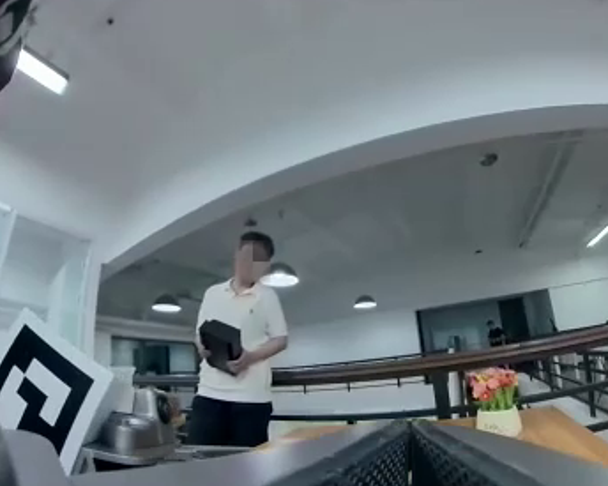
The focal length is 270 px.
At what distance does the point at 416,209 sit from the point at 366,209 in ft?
2.84

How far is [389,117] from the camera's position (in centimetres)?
155.1

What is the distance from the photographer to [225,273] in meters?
6.63

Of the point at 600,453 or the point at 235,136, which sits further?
the point at 235,136

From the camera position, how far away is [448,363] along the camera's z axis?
36.22 inches

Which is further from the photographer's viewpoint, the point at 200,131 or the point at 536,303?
the point at 536,303

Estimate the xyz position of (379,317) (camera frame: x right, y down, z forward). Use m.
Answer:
(1.606, 1.651, 5.644)

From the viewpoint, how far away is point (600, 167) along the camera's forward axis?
2.43 m

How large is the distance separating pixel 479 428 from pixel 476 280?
546.6cm

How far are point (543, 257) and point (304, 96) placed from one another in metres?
5.78

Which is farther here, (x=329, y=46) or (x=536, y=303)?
(x=536, y=303)

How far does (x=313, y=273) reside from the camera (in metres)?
6.28

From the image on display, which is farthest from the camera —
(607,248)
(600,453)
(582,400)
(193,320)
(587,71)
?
(193,320)

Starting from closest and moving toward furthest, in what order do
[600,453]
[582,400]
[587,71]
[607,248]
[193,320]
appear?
1. [600,453]
2. [587,71]
3. [582,400]
4. [607,248]
5. [193,320]

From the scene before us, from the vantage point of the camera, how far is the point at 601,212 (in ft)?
10.35

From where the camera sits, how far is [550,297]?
3933 mm

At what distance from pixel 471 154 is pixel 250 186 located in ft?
9.60

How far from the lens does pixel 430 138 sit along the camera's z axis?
4.690ft

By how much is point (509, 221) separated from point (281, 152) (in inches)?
184.88

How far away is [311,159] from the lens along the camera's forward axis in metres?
1.74

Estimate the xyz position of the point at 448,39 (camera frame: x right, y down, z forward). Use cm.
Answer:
(91.7, -159.0, 160.4)

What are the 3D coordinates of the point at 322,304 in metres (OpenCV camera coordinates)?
(0.408, 1.497, 6.517)

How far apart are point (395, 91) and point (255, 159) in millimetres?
1097
